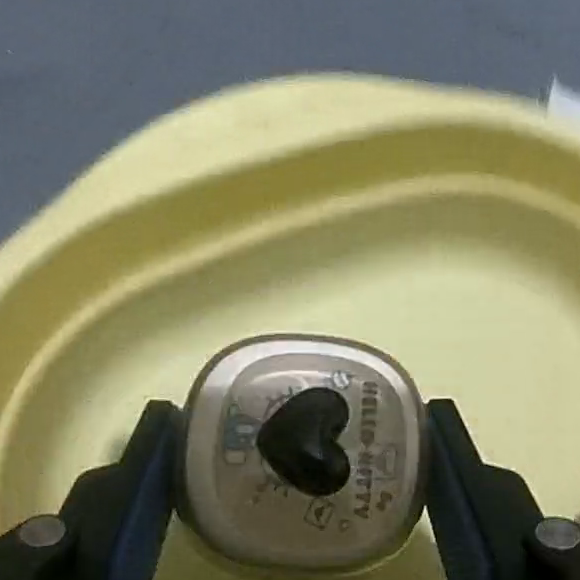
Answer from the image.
[request] Quick check: is the black heart knob too wide for fingers that open to 2.6 centimetres?
[reply] Nope
[request] Using the wide pale-yellow plastic basin located at column 403, row 223 as the anchor, say whether the black heart knob is right or left of it in the image.
[reply] left
[request] In the displayed image, does the wide pale-yellow plastic basin located at column 403, row 223 lie down or up relative to the black heart knob?
[reply] up
[request] Answer farther or closer: relative to the camera, which way must the wide pale-yellow plastic basin located at column 403, row 223 move to reach the black heart knob?
[reply] closer
